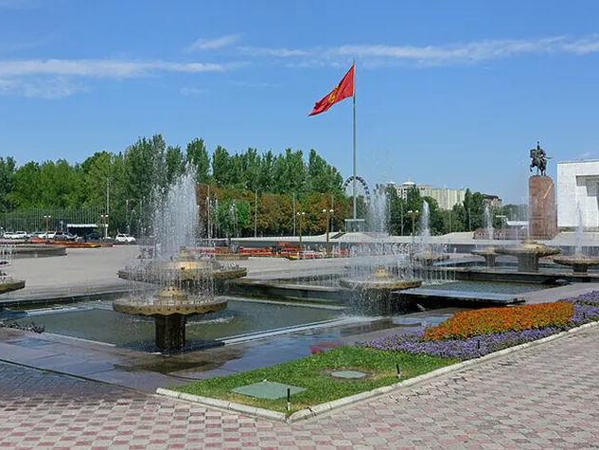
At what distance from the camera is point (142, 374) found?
6490 millimetres

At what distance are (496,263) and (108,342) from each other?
18950 mm

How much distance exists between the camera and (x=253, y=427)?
16.2 ft

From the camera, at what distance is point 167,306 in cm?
785

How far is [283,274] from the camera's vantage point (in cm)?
1954

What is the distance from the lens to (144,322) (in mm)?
11031

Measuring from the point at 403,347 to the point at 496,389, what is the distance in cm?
170

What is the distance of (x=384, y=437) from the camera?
4720 millimetres

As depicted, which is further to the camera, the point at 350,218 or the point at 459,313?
the point at 350,218

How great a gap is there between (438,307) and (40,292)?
7877 mm

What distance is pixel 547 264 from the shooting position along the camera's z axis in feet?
82.1

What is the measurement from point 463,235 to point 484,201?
58.2 feet

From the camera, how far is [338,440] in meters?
4.65

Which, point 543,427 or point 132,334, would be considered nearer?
point 543,427

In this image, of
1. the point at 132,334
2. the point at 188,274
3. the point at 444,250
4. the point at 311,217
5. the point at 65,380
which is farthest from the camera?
the point at 311,217

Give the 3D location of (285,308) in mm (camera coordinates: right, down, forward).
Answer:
(-267, 1546, 13201)

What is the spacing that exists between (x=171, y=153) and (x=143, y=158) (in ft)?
7.93

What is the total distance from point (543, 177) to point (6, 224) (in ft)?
156

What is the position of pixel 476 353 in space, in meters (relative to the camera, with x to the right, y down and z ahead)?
(1.80, 1.31, 7.30)

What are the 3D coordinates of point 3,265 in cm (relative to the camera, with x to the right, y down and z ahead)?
(-933, 128, 2216)

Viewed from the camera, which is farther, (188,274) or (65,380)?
(188,274)

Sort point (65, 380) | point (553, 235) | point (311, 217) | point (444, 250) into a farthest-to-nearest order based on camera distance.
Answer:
point (311, 217)
point (553, 235)
point (444, 250)
point (65, 380)

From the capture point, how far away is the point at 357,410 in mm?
5373
